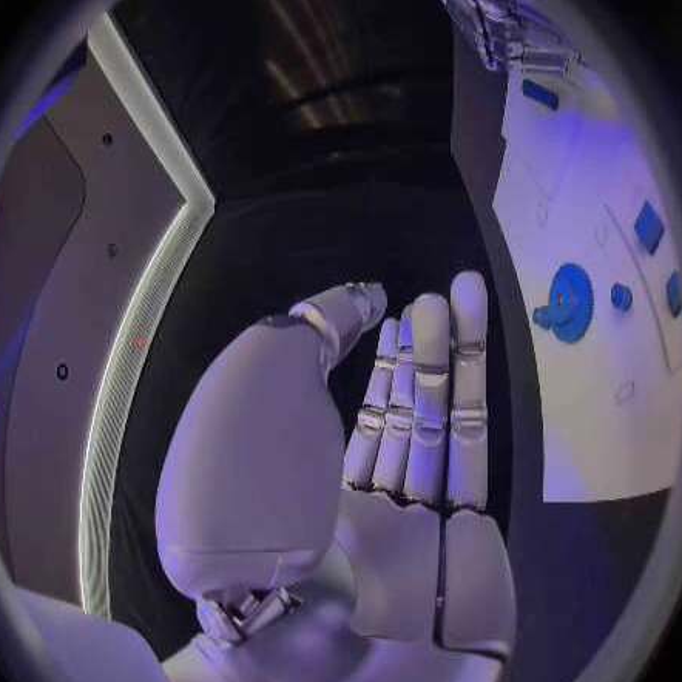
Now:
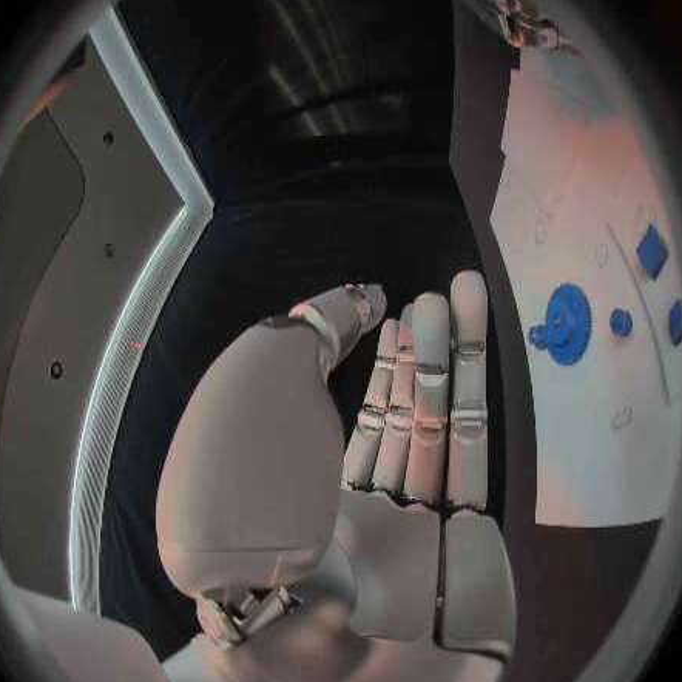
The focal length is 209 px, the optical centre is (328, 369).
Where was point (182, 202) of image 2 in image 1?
[184, 200]
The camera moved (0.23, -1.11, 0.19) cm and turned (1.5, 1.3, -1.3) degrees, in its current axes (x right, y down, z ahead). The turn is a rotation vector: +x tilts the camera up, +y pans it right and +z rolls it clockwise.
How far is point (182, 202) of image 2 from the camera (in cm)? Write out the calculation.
In image 1: (184, 200)
Lens distortion: too large to triangulate
Depth by eye ≈ 125.6 cm
